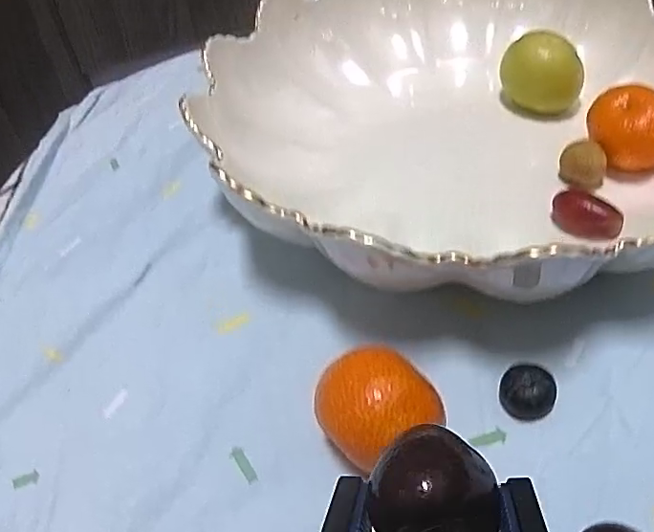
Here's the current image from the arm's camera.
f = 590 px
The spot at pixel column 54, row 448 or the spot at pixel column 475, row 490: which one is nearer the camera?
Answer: The spot at pixel column 475, row 490
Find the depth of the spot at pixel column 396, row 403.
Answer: 0.176m
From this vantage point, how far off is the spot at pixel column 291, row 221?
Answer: 0.211m
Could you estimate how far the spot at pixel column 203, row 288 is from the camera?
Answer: 0.272m
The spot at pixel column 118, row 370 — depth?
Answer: 0.248m
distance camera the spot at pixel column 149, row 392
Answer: 0.237m
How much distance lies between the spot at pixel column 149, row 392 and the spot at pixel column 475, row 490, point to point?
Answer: 0.169m
